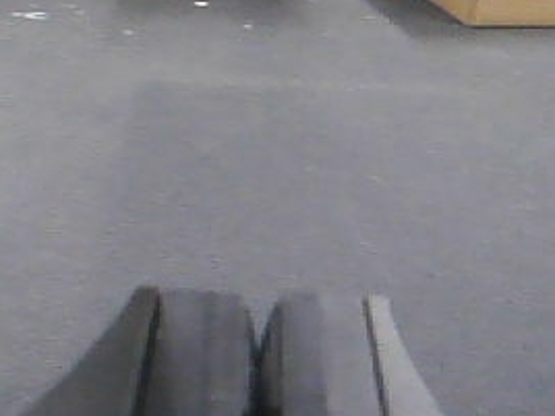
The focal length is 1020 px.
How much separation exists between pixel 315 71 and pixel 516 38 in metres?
0.18

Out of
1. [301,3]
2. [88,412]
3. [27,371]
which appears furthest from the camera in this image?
[301,3]

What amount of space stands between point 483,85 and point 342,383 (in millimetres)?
569

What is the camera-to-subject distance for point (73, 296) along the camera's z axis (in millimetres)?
391

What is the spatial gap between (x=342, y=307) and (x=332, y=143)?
1.426 feet

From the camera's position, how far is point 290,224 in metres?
0.46

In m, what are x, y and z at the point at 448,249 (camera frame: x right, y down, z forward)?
(0.074, 0.018, 0.450)

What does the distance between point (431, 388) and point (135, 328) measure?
26.1 cm

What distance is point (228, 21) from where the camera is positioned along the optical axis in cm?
73.3

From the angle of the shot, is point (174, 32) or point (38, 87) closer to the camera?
point (38, 87)

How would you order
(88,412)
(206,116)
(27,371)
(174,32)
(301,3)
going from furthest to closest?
(301,3)
(174,32)
(206,116)
(27,371)
(88,412)

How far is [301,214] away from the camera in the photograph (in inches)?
18.47

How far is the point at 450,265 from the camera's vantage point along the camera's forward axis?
437mm

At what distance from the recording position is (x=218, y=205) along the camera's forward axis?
0.47m

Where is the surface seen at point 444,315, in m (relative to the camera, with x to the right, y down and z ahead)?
(0.064, 0.041, 0.400)

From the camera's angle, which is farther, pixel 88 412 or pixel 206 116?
pixel 206 116

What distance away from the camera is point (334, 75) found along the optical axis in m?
0.65

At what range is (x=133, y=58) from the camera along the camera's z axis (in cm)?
64.6

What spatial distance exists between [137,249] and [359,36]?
0.35 metres

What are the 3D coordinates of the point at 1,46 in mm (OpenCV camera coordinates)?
(-178, -104, 647)

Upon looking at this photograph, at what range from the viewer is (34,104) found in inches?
22.14

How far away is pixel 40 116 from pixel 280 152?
13.2 cm
